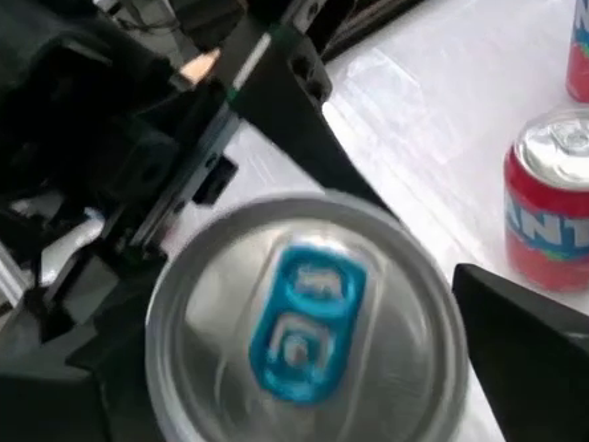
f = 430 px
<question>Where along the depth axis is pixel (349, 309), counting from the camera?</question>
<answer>70 millimeters</answer>
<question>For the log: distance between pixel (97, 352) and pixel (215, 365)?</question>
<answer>20 millimeters</answer>
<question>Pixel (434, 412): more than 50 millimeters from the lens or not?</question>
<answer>Yes</answer>
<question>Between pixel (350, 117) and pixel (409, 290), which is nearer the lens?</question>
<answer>Pixel (409, 290)</answer>
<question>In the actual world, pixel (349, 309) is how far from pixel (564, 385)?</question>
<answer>39 millimeters</answer>
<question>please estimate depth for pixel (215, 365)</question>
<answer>74 millimeters</answer>
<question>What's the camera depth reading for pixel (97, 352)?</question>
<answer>61 millimeters</answer>
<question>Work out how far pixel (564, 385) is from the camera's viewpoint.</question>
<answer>73 millimeters</answer>
